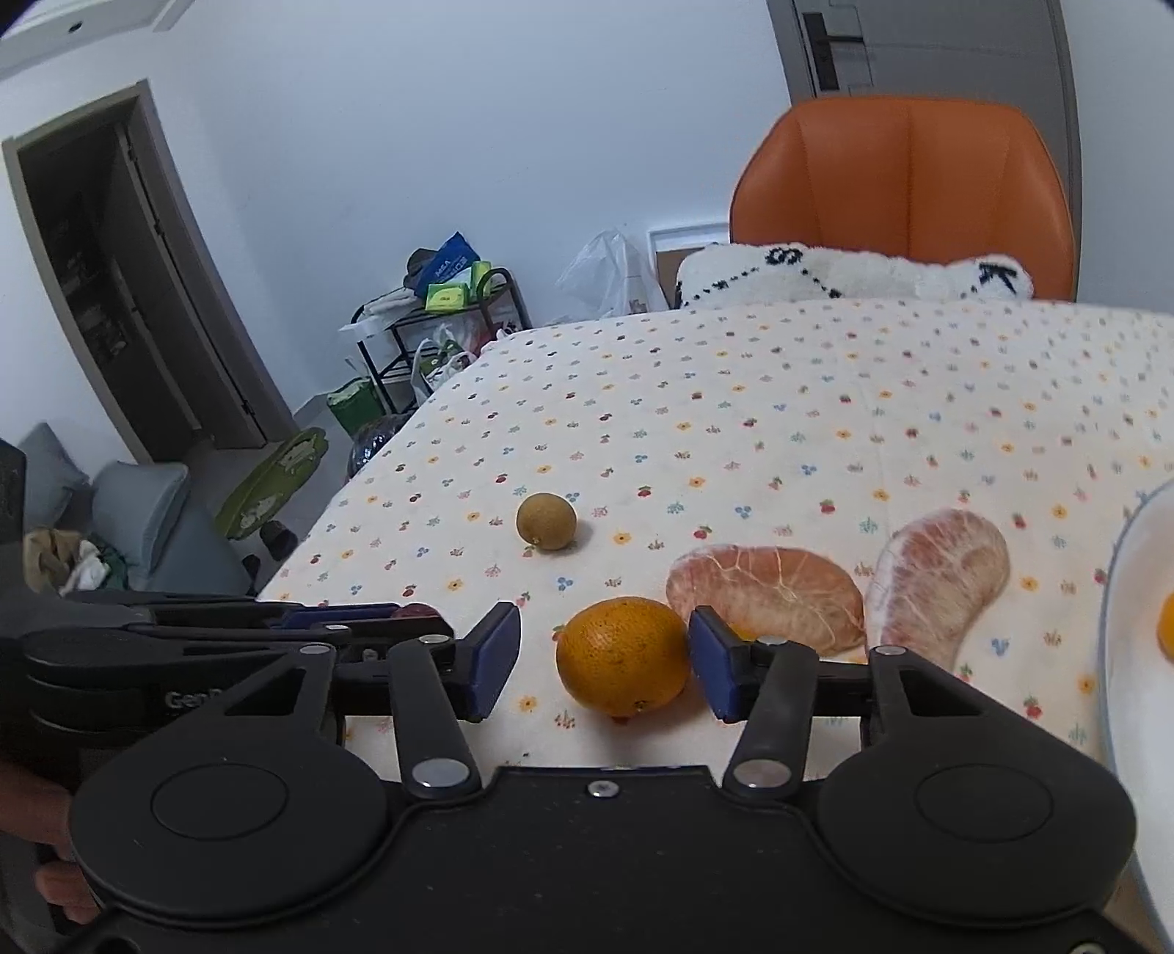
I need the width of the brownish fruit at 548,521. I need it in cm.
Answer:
I'd put it at 2.7 cm.
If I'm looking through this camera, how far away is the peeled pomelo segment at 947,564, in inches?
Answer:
I'd say 6.5 in.
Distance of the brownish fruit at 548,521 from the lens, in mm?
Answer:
Somewhere near 241 mm.
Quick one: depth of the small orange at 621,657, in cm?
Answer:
Estimated at 15.7 cm.
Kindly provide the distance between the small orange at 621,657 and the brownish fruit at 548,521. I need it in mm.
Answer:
Around 96 mm.
